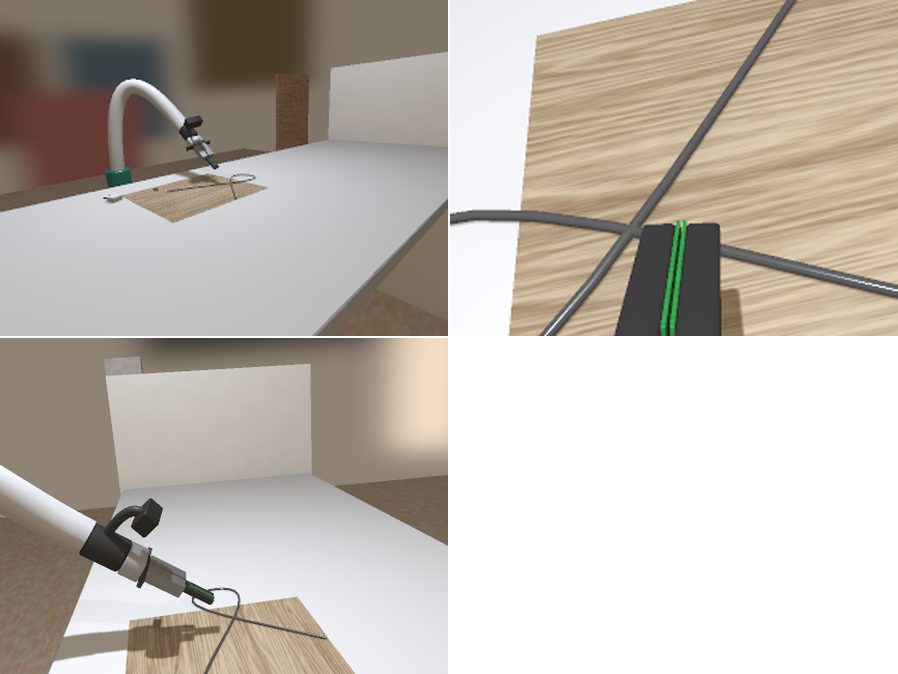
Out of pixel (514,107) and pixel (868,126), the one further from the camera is pixel (514,107).
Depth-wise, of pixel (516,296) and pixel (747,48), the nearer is pixel (516,296).
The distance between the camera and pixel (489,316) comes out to 20.4 cm.
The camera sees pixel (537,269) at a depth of 20.9 cm.
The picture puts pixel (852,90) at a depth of 22.0 cm.
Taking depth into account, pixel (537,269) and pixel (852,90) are 13.3 cm apart.
